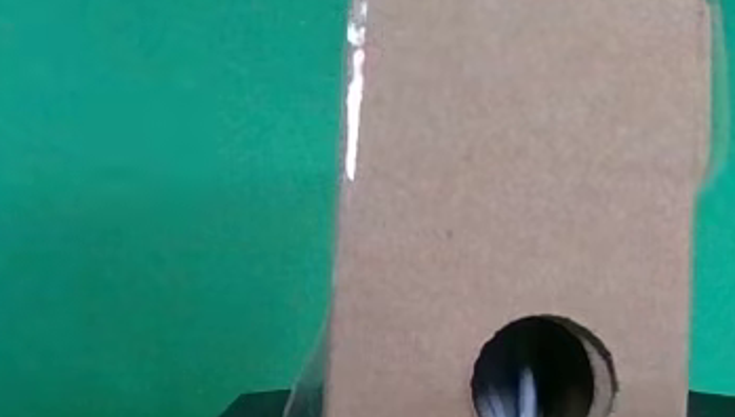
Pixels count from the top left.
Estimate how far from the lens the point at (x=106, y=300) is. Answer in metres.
0.384 m
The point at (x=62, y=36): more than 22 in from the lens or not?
No
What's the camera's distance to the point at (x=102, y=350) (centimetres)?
37.9 cm
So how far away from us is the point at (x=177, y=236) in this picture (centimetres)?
38.8 cm
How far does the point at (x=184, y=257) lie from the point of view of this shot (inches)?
15.2 in
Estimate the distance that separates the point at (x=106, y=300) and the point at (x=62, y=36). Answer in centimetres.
11.3 cm
